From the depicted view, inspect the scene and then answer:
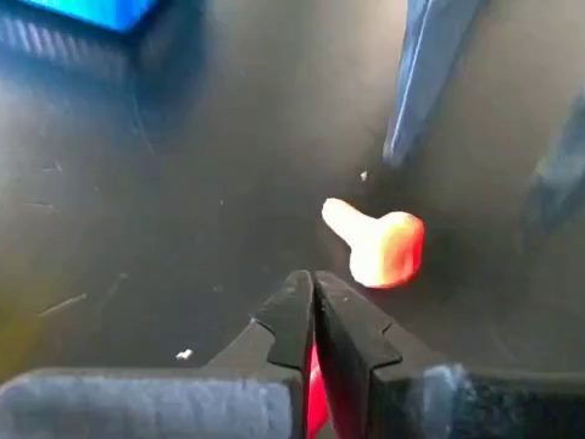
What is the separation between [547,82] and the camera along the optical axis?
0.210 meters

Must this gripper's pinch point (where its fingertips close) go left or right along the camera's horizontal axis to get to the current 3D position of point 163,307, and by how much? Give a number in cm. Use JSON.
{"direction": "left", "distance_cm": 4.9}

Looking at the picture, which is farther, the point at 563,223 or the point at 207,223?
the point at 563,223

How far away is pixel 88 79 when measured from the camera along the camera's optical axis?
0.172m

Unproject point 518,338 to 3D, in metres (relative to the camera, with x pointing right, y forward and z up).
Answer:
(0.080, 0.141, -0.042)

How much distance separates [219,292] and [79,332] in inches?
1.80

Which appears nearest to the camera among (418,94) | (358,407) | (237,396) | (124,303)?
(237,396)

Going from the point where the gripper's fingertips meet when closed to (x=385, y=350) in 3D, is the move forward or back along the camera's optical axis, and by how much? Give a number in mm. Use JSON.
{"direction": "back", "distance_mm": 45}

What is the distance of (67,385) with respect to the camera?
1.33 inches

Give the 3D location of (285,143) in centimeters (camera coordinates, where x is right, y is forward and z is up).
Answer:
(-0.3, 16.9, 3.2)

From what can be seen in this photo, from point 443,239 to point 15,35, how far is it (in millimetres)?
212

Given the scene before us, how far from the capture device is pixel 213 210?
14.9 centimetres

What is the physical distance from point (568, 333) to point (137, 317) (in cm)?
15.2

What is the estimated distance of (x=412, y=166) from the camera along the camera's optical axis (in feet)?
0.563

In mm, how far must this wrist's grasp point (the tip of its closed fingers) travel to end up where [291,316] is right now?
35

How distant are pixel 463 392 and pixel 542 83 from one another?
0.224 metres

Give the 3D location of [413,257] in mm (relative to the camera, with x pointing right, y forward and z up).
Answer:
(43, 142, -14)

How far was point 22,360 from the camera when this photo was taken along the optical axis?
116 millimetres

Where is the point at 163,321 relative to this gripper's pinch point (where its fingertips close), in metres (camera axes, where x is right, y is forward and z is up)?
(-0.049, 0.018, -0.013)

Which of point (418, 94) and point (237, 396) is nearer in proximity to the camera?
point (237, 396)

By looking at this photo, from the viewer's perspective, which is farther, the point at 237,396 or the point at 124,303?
the point at 124,303

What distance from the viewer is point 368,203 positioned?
160mm

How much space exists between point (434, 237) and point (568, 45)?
0.162 m

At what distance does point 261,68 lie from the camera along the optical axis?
188 millimetres

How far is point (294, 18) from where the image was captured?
0.210 meters

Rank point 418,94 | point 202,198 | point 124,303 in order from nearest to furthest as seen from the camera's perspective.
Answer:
point 418,94, point 124,303, point 202,198

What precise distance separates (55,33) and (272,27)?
0.345ft
